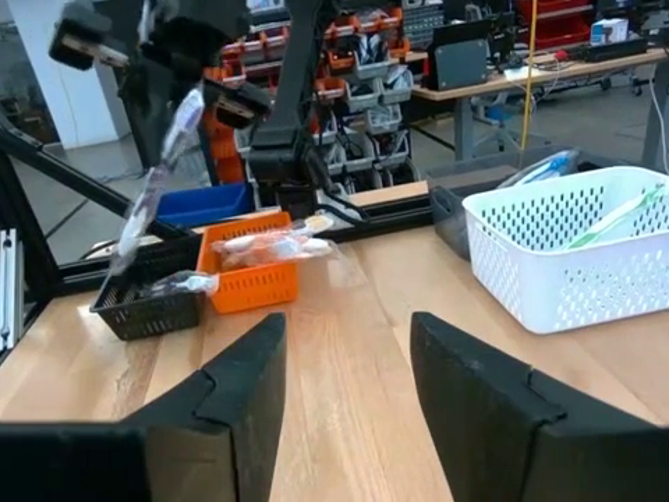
Question: Say how far the spot at pixel 361,417 is from the spot at pixel 112,339.
Options: 15.0 cm | 61.4 cm | 30.4 cm
Answer: 30.4 cm

Question: Give me the range from the camera to the spot at pixel 361,417.
Options: 97.1 cm | 57.7 cm | 34.3 cm
Answer: 34.3 cm

Question: The spot at pixel 643,103 — depth?
Options: 236.9 cm | 399.1 cm
Answer: 399.1 cm

